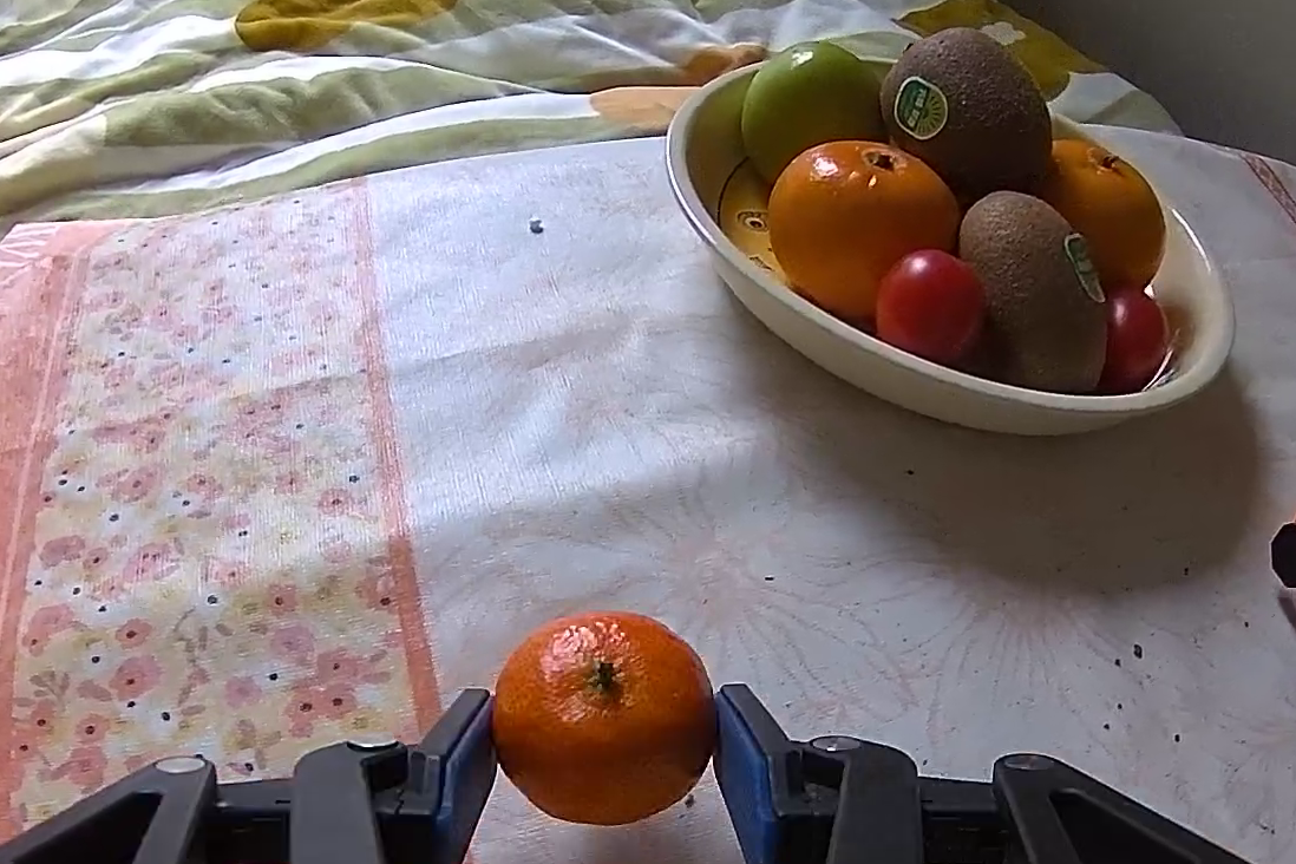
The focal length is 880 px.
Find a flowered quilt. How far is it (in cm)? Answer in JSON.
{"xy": [174, 34], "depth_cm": 75.2}
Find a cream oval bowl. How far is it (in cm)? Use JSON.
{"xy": [947, 388], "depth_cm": 20.8}
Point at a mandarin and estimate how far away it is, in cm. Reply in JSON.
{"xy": [604, 715], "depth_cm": 13.3}
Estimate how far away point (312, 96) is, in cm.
67.2
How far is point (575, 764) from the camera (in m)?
0.133
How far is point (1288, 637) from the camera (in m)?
0.201
